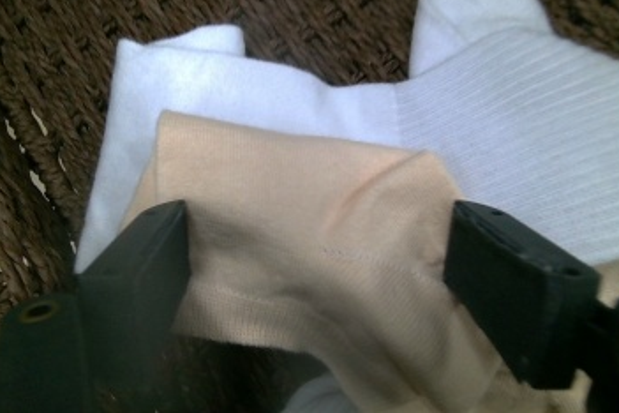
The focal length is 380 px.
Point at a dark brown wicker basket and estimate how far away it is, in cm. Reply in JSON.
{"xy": [14, 46], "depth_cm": 15.5}
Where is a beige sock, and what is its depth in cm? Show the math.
Location: (318, 212)
Opposite edges: (302, 350), (334, 139)
Span in the image = √((334 - 302)² + (350 - 139)²) = 213 px
Physical span ≈ 5.6 cm
Depth = focal length × physical span / span in the image = 380 × 5.6 / 213 = 10.0 cm
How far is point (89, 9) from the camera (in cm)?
15.4
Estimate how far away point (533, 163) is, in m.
0.103
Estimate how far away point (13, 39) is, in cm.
15.6
